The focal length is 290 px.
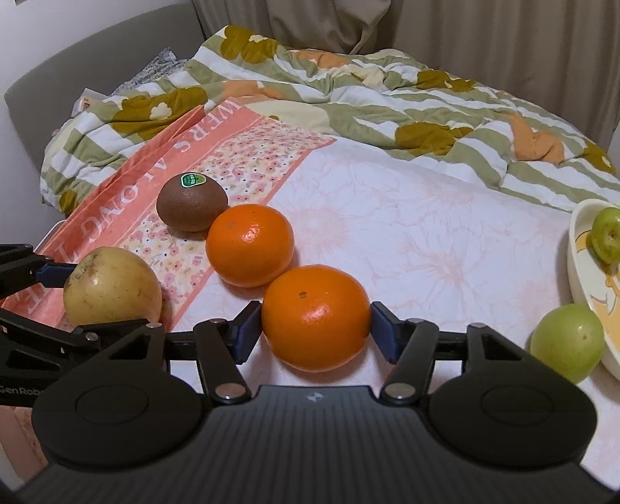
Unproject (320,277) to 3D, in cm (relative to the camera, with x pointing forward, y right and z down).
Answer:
(13.0, 0.3, 1.7)

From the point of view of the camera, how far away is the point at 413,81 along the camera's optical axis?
857mm

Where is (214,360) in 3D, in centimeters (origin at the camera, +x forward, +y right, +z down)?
(7.1, -2.7, 3.3)

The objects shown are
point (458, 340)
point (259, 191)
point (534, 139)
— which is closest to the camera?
point (458, 340)

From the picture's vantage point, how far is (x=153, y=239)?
0.231 meters

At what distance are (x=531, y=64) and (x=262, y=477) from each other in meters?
1.454

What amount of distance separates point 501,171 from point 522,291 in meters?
0.484

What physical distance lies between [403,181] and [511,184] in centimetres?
47.3

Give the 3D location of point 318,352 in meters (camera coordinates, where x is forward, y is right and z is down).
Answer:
(0.115, 0.002, 0.048)

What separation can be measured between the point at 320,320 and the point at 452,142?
600 mm

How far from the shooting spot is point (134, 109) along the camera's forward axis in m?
0.733

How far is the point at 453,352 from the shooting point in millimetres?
87

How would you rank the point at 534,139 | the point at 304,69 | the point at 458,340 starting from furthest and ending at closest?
1. the point at 304,69
2. the point at 534,139
3. the point at 458,340

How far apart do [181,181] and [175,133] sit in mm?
153

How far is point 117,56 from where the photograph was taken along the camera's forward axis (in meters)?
0.856

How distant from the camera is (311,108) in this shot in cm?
66.4

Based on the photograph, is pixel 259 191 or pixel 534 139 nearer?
pixel 259 191

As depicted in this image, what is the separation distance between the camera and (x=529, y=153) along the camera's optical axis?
58.2cm

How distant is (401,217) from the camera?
22.9 cm

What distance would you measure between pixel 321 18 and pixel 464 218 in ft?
4.079

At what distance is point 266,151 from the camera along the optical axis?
304mm

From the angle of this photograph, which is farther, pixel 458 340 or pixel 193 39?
pixel 193 39

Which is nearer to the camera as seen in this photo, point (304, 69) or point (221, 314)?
point (221, 314)
